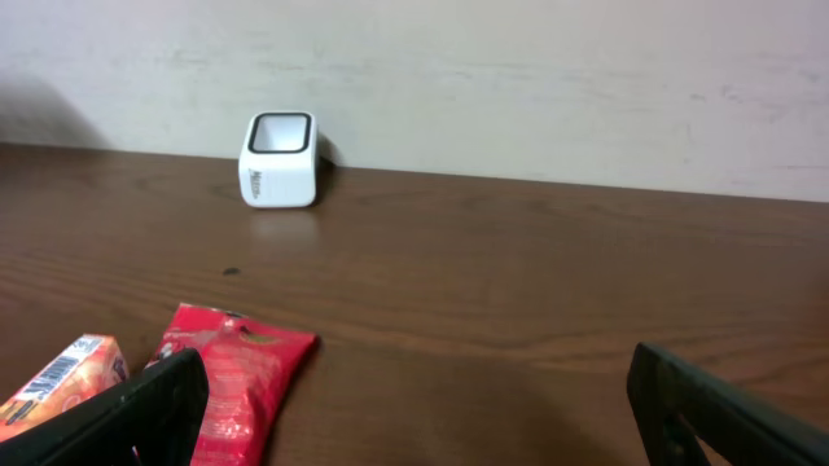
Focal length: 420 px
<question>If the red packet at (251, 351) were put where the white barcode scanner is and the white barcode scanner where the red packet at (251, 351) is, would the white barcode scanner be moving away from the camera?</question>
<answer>No.</answer>
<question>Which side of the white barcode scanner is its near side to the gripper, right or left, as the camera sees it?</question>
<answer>Right.</answer>
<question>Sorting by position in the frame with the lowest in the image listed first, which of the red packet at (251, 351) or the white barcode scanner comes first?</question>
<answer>The red packet.</answer>
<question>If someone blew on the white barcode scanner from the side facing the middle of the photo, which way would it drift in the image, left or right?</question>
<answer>Left.</answer>
